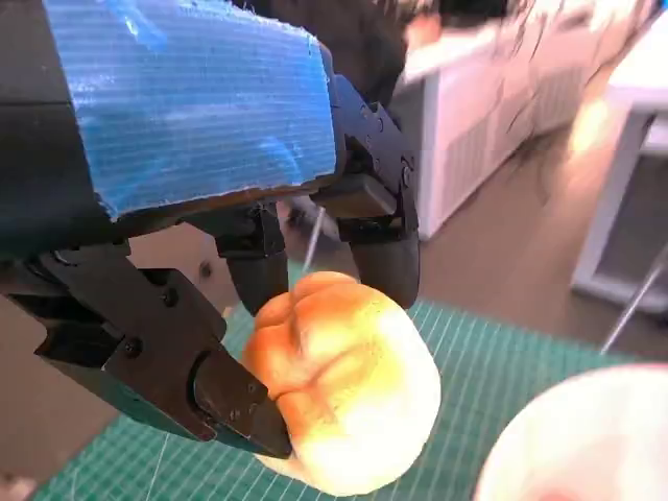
How much distance separates the camera from pixel column 565, row 387 in cm? Use a full sentence.
Answer: The range from the camera to pixel column 565, row 387 is 18.8 centimetres.
what depth is the round golden bread roll near column 343, row 381 at
Report lengths in cm. Use a full sentence.
Answer: The depth of the round golden bread roll near column 343, row 381 is 10.4 centimetres.
what depth is pixel column 378, row 351 at
Report lengths in cm. Use a full sentence.
Answer: Pixel column 378, row 351 appears at a camera distance of 10.8 centimetres.
I'm trying to tell which is farther from the camera, pixel column 659, row 403 or pixel column 433, row 57. Use a full sentence.
Answer: Of pixel column 659, row 403 and pixel column 433, row 57, the more remote from the camera is pixel column 433, row 57.
For this image, determine the depth of pixel column 498, row 379. Report lengths in cm. Use a full sentence.
Answer: The range from the camera to pixel column 498, row 379 is 30.5 centimetres.
pixel column 474, row 84 vs pixel column 375, row 167, which is further away
Use a full sentence.
Answer: Between pixel column 474, row 84 and pixel column 375, row 167, the greater distance from the camera belongs to pixel column 474, row 84.
